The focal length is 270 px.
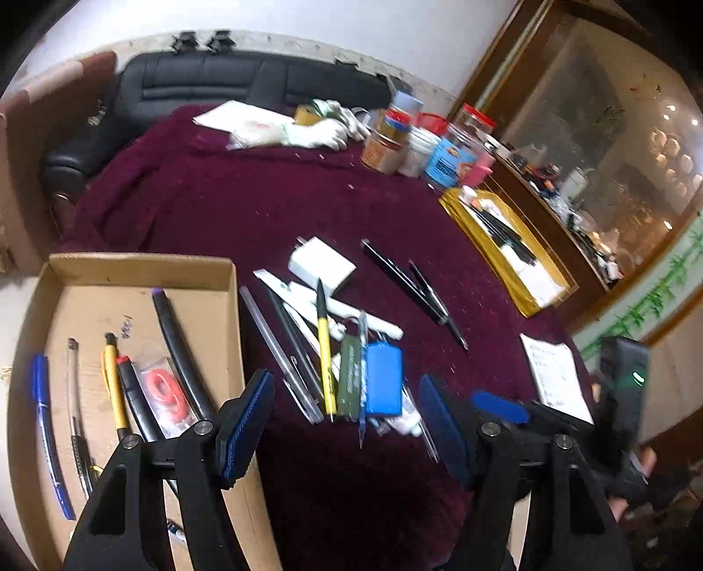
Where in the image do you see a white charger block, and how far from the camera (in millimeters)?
(320, 263), 276 millimeters

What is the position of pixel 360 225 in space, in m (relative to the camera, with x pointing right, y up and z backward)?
(0.019, 0.113, -0.386)

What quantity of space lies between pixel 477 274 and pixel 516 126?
5.105 feet

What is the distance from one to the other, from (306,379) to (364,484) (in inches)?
4.12

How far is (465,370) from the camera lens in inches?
11.88

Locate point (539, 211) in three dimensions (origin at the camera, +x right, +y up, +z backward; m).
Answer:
(0.843, 0.401, -0.919)

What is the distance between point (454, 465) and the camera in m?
0.070

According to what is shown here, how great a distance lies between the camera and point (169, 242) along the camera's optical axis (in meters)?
0.248

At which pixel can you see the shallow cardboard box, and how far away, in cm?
[140,268], 18.3 cm

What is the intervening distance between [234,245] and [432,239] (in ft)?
1.048

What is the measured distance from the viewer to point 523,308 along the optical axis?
422mm

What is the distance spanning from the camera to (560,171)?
905 millimetres

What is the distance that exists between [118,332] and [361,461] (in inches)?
9.18

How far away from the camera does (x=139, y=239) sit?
0.227 m

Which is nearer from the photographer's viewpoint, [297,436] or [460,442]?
[460,442]

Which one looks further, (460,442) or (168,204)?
(168,204)

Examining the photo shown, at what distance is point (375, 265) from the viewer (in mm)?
347

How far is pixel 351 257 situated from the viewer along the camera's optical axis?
13.35 inches

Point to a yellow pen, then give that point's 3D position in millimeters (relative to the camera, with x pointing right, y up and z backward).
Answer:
(324, 346), at (-20, -38, -228)

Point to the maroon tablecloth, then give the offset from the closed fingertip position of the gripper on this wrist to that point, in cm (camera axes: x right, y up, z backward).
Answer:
[263,206], offset (-11.4, 16.5, -20.5)
